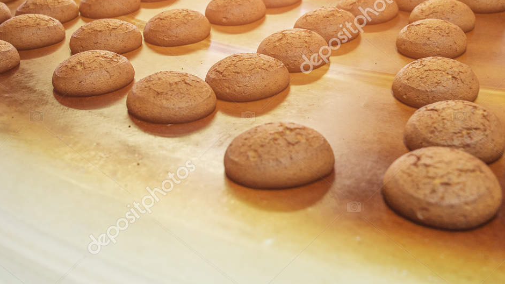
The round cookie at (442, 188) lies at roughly 36.1 centimeters from the camera.
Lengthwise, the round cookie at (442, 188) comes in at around 6.3 centimeters.
